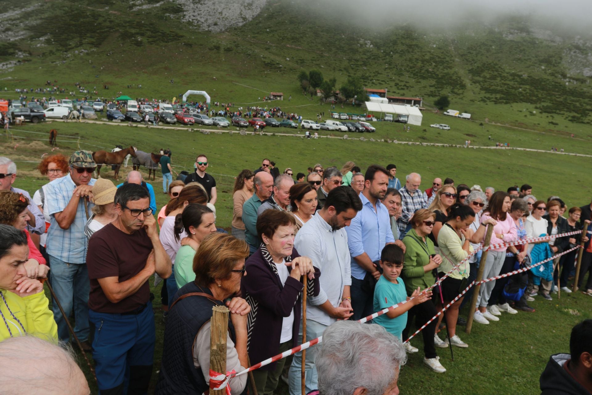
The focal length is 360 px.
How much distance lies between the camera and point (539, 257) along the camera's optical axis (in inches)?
333

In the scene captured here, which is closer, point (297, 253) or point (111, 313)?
point (111, 313)

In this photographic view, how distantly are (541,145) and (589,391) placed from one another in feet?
228

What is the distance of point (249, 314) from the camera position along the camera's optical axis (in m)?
3.51

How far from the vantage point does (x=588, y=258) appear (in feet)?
30.9

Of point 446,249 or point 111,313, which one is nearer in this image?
point 111,313

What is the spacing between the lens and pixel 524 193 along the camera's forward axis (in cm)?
1130

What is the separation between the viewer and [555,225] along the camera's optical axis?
9117mm

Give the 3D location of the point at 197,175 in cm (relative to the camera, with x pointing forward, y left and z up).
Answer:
(903, 244, 55)

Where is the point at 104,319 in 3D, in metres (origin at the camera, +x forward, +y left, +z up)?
(3.24, 1.71, -1.09)

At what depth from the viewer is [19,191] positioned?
468 cm

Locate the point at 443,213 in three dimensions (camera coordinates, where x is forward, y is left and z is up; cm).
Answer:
(697, -283, -30)

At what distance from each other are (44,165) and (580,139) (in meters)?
85.4

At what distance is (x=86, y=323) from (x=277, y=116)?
5640 cm

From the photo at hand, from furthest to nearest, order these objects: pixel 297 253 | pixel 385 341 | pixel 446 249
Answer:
pixel 446 249, pixel 297 253, pixel 385 341

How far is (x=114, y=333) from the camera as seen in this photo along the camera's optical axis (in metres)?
3.25

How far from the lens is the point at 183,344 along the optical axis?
2441 millimetres

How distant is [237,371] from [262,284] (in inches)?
38.2

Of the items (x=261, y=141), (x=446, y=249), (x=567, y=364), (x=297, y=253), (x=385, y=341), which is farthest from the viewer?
(x=261, y=141)

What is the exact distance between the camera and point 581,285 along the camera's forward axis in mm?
10070

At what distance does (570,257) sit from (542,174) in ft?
115

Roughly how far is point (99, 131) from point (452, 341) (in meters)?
29.5

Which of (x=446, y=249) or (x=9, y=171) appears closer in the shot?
(x=9, y=171)
